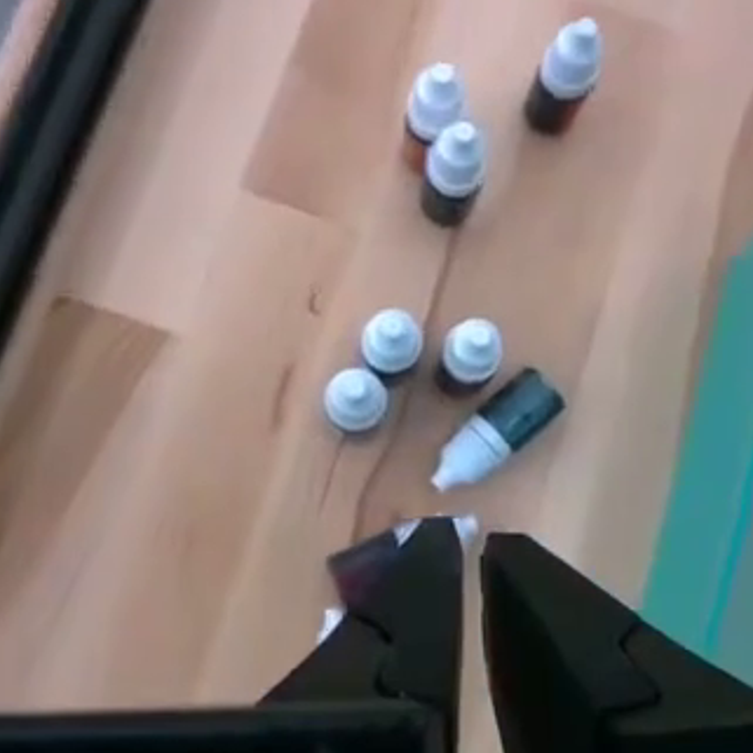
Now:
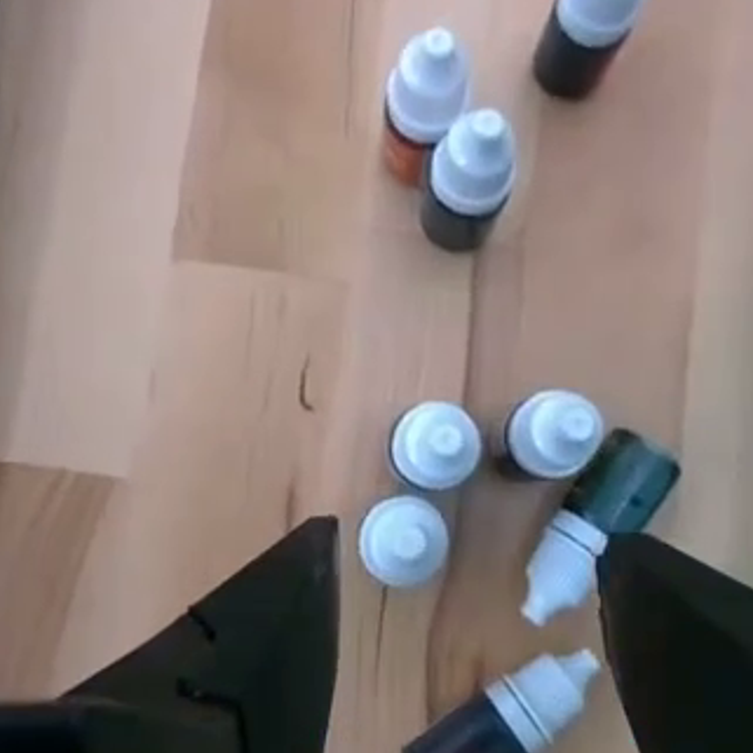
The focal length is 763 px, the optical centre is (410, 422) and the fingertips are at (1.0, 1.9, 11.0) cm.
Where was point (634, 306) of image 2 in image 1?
[562, 287]
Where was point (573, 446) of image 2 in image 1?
[478, 351]
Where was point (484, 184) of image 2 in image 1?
[458, 173]
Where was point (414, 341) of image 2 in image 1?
[396, 281]
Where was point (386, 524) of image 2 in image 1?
[345, 379]
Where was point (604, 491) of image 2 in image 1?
[505, 405]
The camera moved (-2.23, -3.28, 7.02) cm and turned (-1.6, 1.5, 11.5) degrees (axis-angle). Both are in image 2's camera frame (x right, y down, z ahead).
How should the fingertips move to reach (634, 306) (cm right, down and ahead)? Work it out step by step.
In image 1: (562, 287)
Lens distortion: small
Corrected for the turn = (562, 287) rotated by (1.6, -1.5, -11.5) degrees = (510, 240)
Shift in x = 510 - 634 = -124 px
Pixels from centre = 510 - 410 = 100 px
Depth = (focal length * move right - pixels from centre * move ahead) / shift = (763 * (-2.23) - 100 * 7.02) / (-124) = (-1701.49 - 702) / (-124) = -2403.49 / (-124) = 19.4 cm
Right of the camera = (x - centre x) * depth / focal length = (634 - 410) * 19.4 / 763 = 5.7 cm
Down from the camera = (y - centre y) * depth / focal length = (306 - 422) * 19.4 / 763 = -2.9 cm
From the fingertips = (right, down, depth) - fingertips = (5.7, -2.9, 19.4) - (1.0, 1.9, 11.0) = (4.7, -4.8, 8.4) cm
Is that point where the fingertips would close? no
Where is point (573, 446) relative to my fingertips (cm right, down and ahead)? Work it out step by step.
In image 1: (478, 351)
Lens distortion: small
Corrected for the turn = (478, 351) rotated by (1.6, -1.5, -11.5) degrees = (441, 320)
Shift in x = 441 - 573 = -132 px
Pixels from centre = 441 - 410 = 31 px
Depth = (focal length * move right - pixels from centre * move ahead) / shift = (763 * (-2.23) - 31 * 7.02) / (-132) = (-1701.49 - 217.62) / (-132) = -1919.11 / (-132) = 14.5 cm
Right of the camera = (x - centre x) * depth / focal length = (573 - 410) * 14.5 / 763 = 3.1 cm
Down from the camera = (y - centre y) * depth / focal length = (446 - 422) * 14.5 / 763 = 0.5 cm
From the fingertips = (right, down, depth) - fingertips = (3.1, 0.5, 14.5) - (1.0, 1.9, 11.0) = (2.1, -1.4, 3.5) cm
Is that point where the fingertips would close? no
